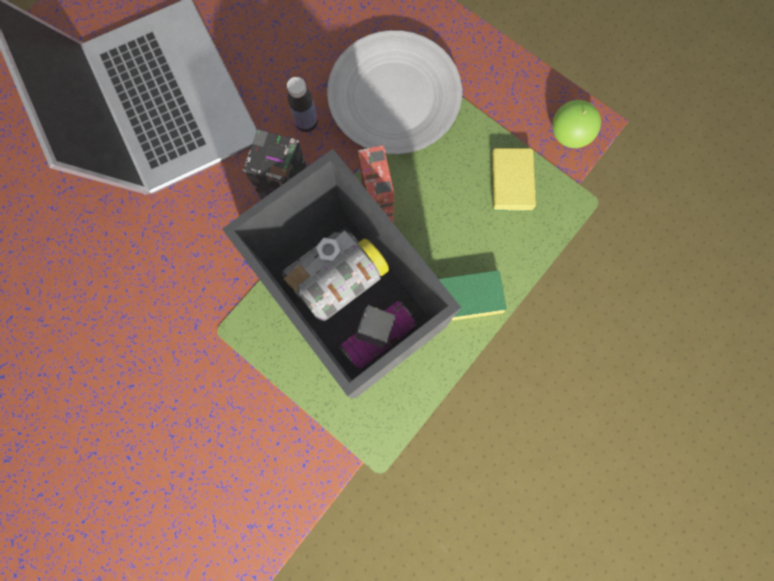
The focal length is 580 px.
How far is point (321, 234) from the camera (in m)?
1.06
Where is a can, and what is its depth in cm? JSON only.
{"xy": [369, 351], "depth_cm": 96.7}
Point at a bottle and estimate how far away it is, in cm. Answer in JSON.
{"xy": [302, 106], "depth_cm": 100.9}
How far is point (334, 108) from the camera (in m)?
1.08
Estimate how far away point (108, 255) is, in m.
1.05
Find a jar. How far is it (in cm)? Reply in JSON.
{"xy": [342, 279], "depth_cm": 83.6}
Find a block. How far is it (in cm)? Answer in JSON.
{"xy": [296, 277], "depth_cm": 88.7}
